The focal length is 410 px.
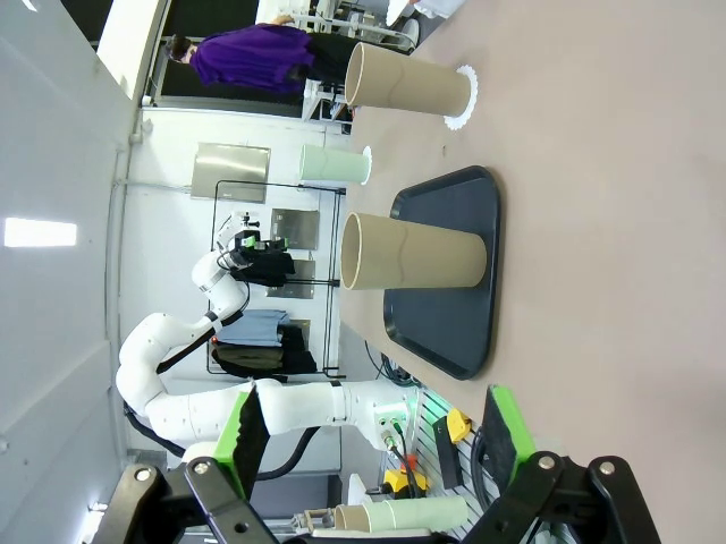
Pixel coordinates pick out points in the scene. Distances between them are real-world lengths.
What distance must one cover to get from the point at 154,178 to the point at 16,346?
2.456 metres

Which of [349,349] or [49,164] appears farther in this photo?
[349,349]

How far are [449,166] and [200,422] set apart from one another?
0.755 metres

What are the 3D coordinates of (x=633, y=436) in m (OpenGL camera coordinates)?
(0.202, -0.118, -0.253)

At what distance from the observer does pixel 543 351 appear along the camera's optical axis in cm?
36.7

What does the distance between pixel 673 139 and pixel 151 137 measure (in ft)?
15.119

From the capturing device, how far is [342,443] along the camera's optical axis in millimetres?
4682

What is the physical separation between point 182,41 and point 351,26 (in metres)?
1.291

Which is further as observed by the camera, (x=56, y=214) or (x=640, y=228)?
(x=56, y=214)

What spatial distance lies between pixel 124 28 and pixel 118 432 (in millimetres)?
4342

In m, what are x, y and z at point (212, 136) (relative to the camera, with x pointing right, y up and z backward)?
(-1.641, 1.531, -3.940)

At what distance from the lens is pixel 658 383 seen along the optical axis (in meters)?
0.238

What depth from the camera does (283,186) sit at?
13.570 ft

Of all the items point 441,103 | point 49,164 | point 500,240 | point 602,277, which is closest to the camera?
point 602,277

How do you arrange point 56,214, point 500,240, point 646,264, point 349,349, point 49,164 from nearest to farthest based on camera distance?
point 646,264 < point 500,240 < point 49,164 < point 56,214 < point 349,349

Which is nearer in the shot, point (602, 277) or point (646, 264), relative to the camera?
point (646, 264)

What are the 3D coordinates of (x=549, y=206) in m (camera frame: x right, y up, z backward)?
(0.175, 0.073, -0.368)

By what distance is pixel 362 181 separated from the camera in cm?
98.8

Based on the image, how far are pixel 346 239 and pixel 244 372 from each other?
144.92 inches

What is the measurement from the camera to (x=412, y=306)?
26.21 inches

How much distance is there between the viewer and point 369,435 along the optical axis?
3.224ft

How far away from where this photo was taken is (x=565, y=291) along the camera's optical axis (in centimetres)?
34.4

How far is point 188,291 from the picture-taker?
3.938m
